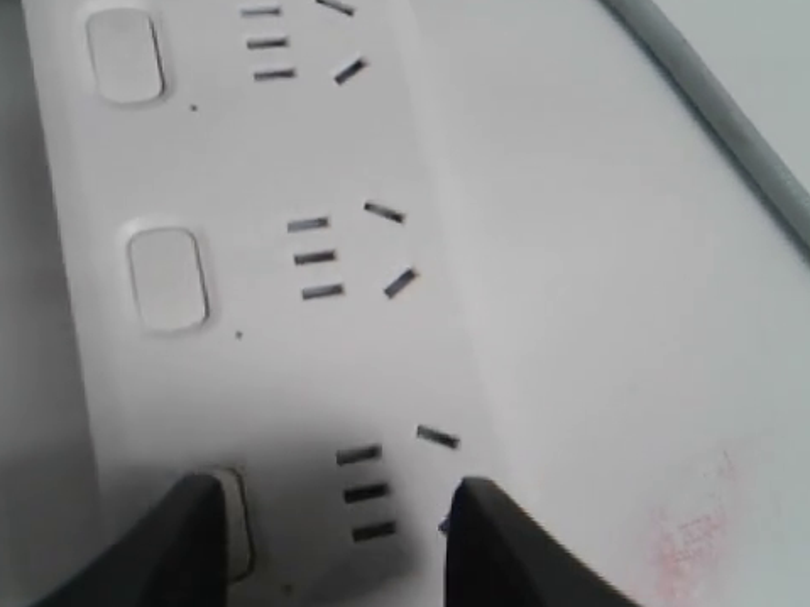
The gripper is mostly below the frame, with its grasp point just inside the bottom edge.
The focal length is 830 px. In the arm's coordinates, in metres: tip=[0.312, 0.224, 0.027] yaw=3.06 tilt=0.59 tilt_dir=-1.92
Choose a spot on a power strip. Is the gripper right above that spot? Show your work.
Power strip: pixel (273, 339)
Spot straight below the gripper: (322, 575)
Error right in the picture ≈ -0.009 m
Error up in the picture ≈ 0.037 m
Picture right, in the arm's axes = (cos(yaw), sin(yaw)) = (cos(3.06), sin(3.06)) = (-0.997, 0.082)
Picture up, in the arm's axes = (-sin(yaw), cos(yaw)) = (-0.082, -0.997)
Move = error right × picture right + error up × picture up = -0.009 × (-0.997, 0.082) + 0.037 × (-0.082, -0.997) = (0.006, -0.038) m
Target = tip + move = (0.312, 0.224) + (0.006, -0.038) = (0.318, 0.186) m
Length of the move = √(0.006² + (-0.038)²) = 0.038 m
Lined up (within 0.02 m)? 0.038 ≥ 0.02, so no
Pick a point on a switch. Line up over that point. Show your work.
Switch: pixel (122, 44)
Spot straight below the gripper: (322, 575)
Error right in the picture ≈ -0.036 m
Error up in the picture ≈ 0.088 m
Picture right, in the arm's axes = (cos(yaw), sin(yaw)) = (cos(3.06), sin(3.06)) = (-0.997, 0.082)
Picture up, in the arm's axes = (-sin(yaw), cos(yaw)) = (-0.082, -0.997)
Move = error right × picture right + error up × picture up = -0.036 × (-0.997, 0.082) + 0.088 × (-0.082, -0.997) = (0.029, -0.091) m
Target = tip + move = (0.312, 0.224) + (0.029, -0.091) = (0.341, 0.133) m
Length of the move = √(0.029² + (-0.091)²) = 0.096 m
Already lined up (within 0.02 m)? 0.096 ≥ 0.02, so no
